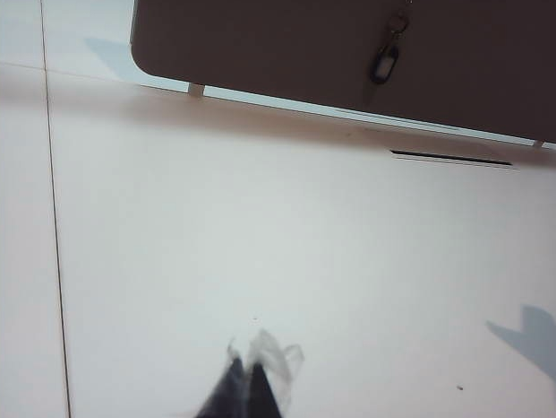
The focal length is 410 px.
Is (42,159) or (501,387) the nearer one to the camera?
(501,387)

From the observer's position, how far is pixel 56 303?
0.26m

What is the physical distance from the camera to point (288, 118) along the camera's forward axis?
68.0 centimetres

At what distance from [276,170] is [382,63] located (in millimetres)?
360

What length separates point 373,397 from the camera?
0.27 metres

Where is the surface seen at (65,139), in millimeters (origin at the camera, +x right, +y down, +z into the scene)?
(-214, -70, 416)

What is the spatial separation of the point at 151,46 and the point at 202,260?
1.191 ft

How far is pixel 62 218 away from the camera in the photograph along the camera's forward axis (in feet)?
1.05

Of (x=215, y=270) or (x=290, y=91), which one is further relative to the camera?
(x=290, y=91)

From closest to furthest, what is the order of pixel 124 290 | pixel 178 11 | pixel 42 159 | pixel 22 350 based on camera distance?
pixel 22 350, pixel 124 290, pixel 42 159, pixel 178 11

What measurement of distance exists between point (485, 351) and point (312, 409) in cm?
18.3

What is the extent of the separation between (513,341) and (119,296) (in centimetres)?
34.2

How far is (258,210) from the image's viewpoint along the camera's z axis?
41.9 cm

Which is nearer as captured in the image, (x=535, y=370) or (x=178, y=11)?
(x=535, y=370)

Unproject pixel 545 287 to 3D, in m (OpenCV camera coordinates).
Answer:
(0.315, 0.092, 0.476)

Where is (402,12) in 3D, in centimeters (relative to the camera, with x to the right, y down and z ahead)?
(20.8, -32.9, 68.4)

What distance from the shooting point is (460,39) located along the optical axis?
0.77 metres

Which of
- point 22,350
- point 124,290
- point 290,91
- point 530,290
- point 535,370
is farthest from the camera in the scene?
point 290,91

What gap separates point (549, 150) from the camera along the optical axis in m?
1.15

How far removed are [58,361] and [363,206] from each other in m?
0.36

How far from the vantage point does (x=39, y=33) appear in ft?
2.10

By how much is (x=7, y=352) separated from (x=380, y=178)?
1.609 ft

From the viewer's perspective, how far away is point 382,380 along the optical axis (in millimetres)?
286
